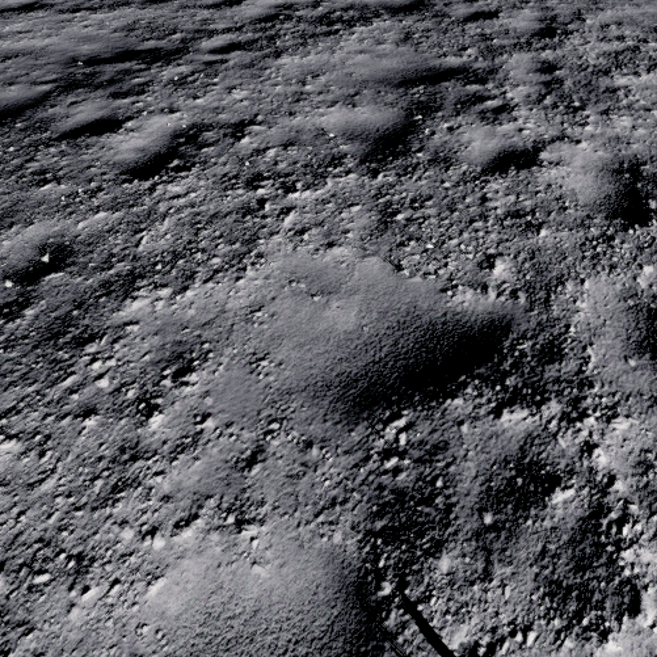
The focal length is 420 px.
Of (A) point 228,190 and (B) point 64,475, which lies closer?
(B) point 64,475

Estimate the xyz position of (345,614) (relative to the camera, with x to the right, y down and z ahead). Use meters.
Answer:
(0.07, 1.16, 1.80)

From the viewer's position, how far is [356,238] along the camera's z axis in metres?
3.12

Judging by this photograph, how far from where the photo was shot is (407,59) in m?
5.15

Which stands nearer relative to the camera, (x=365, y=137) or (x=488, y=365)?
(x=488, y=365)

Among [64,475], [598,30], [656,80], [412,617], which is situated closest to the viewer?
[412,617]

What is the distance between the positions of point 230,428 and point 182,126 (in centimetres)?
334

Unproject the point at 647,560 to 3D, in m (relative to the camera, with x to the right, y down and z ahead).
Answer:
(1.39, 1.00, 1.87)

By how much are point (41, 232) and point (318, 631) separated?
3248 mm

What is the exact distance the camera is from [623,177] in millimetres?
3534

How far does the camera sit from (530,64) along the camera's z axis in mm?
5020

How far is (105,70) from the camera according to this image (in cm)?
510

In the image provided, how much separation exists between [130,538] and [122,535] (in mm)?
40

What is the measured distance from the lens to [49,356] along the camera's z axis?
2.56 m

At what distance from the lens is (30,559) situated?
6.41 feet

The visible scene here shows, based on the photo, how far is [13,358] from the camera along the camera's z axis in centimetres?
255

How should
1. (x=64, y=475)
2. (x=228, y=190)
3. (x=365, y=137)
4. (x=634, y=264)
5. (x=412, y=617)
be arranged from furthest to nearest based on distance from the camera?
(x=365, y=137) → (x=228, y=190) → (x=634, y=264) → (x=64, y=475) → (x=412, y=617)

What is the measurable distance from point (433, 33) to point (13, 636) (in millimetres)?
7280

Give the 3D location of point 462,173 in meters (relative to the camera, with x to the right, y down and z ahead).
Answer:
(1.19, -1.38, 3.61)

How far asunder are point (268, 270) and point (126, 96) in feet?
11.0

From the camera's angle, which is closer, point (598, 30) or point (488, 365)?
point (488, 365)

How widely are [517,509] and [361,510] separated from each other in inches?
28.7

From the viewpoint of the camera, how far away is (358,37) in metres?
5.64
